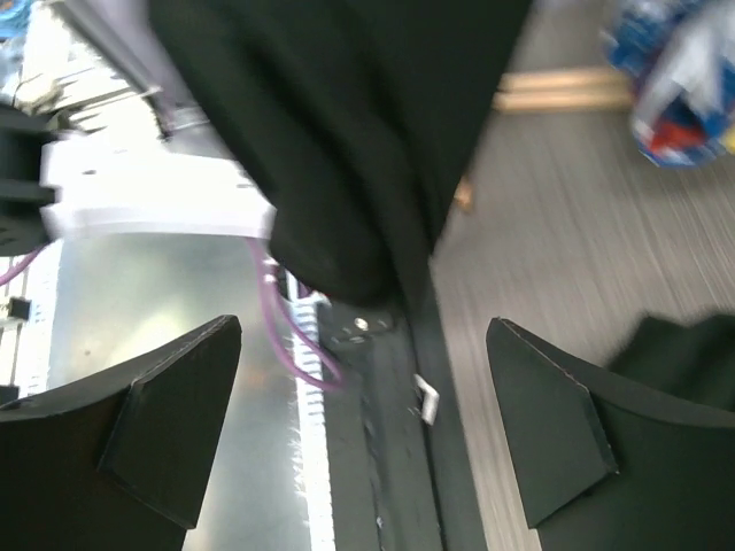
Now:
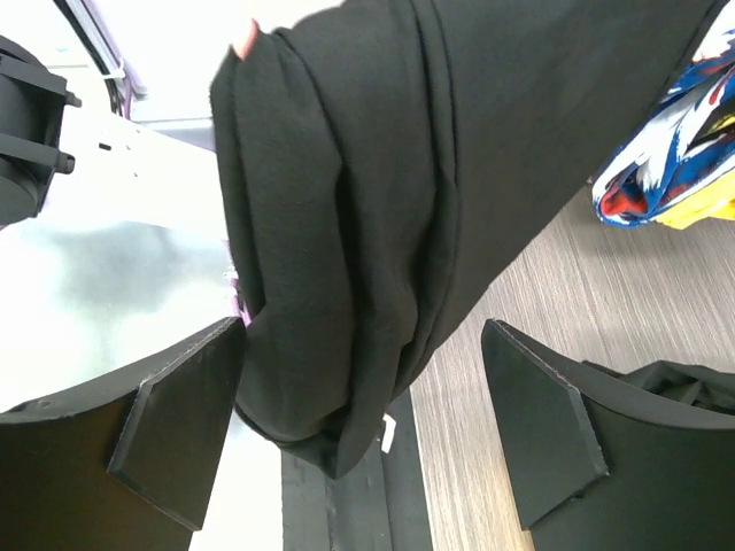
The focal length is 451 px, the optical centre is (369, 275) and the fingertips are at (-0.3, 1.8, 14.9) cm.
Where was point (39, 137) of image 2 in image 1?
[33, 174]
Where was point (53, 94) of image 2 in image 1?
[36, 134]
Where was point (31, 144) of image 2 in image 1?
[19, 183]
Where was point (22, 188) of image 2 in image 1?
[26, 221]
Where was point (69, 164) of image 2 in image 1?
[52, 195]
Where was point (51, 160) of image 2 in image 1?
[35, 194]
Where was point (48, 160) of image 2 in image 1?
[34, 194]
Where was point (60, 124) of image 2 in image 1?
[40, 161]
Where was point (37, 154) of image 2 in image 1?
[24, 191]
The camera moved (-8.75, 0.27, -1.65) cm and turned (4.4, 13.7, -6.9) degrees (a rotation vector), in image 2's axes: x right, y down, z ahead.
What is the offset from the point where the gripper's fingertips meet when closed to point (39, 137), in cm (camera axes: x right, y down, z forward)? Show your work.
Match in image 1: (33, 174)
Lens distortion: small
Without the rotation = (33, 174) rotated by (-4.4, -13.7, 6.9) degrees = (-147, 134)
Parallax in x = -147 − 39 = -186 px
Pixels from centre = -147 − 369 = -516 px
Depth = (focal length × move right − pixels from centre × move ahead) / parallax = (451 × (-8.75) − (-516) × (-1.65)) / (-186) = (-3946.25 − 851.4) / (-186) = -4797.65 / (-186) = 25.8 cm
Right of the camera ≈ -19.1 cm
Down from the camera ≈ -8.0 cm
Offset = (right, down, depth) − fingertips = (-19.1, -8.0, 25.8) − (-0.3, 1.8, 14.9) = (-18.8, -9.8, 10.9) cm
Between the fingers? no
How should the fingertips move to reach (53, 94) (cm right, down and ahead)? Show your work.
Match in image 1: (36, 134)
Lens distortion: small
Without the rotation = (36, 134) rotated by (-4.4, -13.7, 6.9) degrees = (-132, 88)
Parallax in x = -132 − 53 = -185 px
Pixels from centre = -132 − 369 = -501 px
Depth = (focal length × move right − pixels from centre × move ahead) / parallax = (451 × (-8.75) − (-501) × (-1.65)) / (-185) = (-3946.25 − 826.65) / (-185) = -4772.9 / (-185) = 25.8 cm
Right of the camera ≈ -18.3 cm
Down from the camera ≈ -10.5 cm
Offset = (right, down, depth) − fingertips = (-18.3, -10.5, 25.8) − (-0.3, 1.8, 14.9) = (-18.0, -12.3, 10.9) cm
Between the fingers? no
